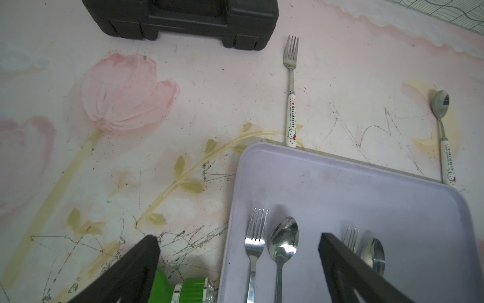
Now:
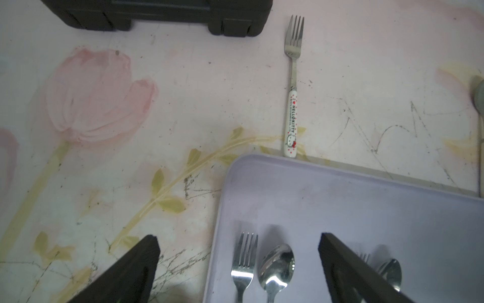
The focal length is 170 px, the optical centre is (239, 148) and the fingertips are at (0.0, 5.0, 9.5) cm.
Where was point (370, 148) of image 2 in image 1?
[355, 143]
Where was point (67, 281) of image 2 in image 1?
[97, 253]
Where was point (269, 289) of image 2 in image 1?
[278, 260]
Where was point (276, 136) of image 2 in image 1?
[279, 131]
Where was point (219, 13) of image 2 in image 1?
[234, 30]
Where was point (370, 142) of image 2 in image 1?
[355, 138]
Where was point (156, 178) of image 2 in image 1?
[178, 163]
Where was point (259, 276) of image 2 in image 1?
[269, 248]
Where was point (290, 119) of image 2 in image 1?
[290, 116]
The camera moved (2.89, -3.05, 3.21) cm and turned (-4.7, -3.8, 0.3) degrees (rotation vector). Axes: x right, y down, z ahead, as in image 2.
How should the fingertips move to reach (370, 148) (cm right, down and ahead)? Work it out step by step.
In image 1: (355, 143)
Lens distortion: small
With the camera's turn undone = (355, 143) rotated by (4.7, 3.8, -0.3) degrees = (373, 128)
Disparity in y = 128 - 148 = -20 px
Pixels from centre = 128 - 148 = -20 px
Depth = (focal length · move down - pixels from centre · move ahead) / disparity = (170 · (-3.05) - (-20) · 3.21) / (-20) = (-518.5 - (-64.2)) / (-20) = -454.3 / (-20) = 22.7 cm
Right of the camera = (x - centre x) · depth / focal length = (370 - 239) · 22.7 / 170 = 17.5 cm
Down from the camera = (y - centre y) · depth / focal length = (148 - 148) · 22.7 / 170 = 0.0 cm
Offset = (right, down, depth) - fingertips = (17.5, 0.0, 22.7) - (0.0, 5.0, 9.5) = (17.5, -5.0, 13.2) cm
Between the fingers? no
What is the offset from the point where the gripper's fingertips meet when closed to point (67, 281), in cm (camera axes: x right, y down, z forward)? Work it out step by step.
In image 1: (97, 253)
Lens distortion: small
With the camera's turn undone = (97, 253) rotated by (4.7, 3.8, -0.3) degrees = (121, 231)
Disparity in x = 121 - 67 = 54 px
Pixels from centre = 121 - 239 = -118 px
Depth = (focal length · move right - pixels from centre · move ahead) / disparity = (170 · 2.89 - (-118) · 3.21) / 54 = (491.3 - (-378.78)) / 54 = 870.08 / 54 = 16.1 cm
Right of the camera ≈ -16.3 cm
Down from the camera ≈ 11.9 cm
Offset = (right, down, depth) - fingertips = (-16.3, 11.9, 16.1) - (0.0, 5.0, 9.5) = (-16.3, 6.9, 6.6) cm
Between the fingers? no
